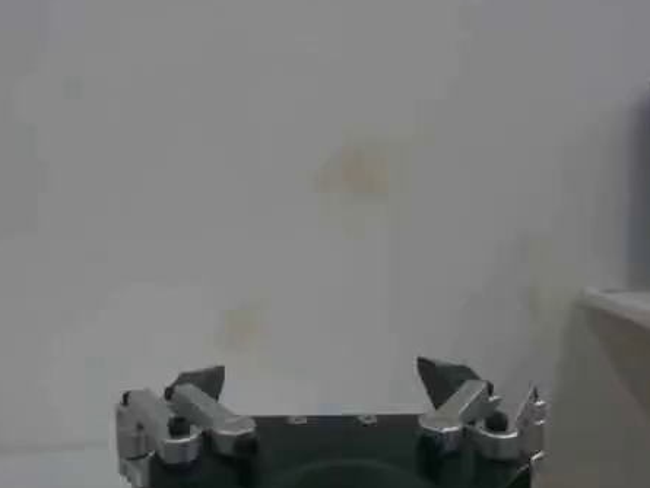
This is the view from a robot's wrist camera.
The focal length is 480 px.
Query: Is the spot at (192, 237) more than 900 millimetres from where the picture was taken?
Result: No.
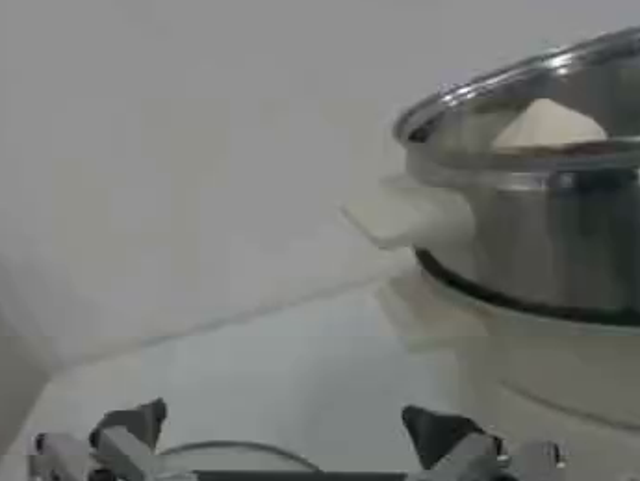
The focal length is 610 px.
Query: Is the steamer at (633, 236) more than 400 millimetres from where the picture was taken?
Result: No.
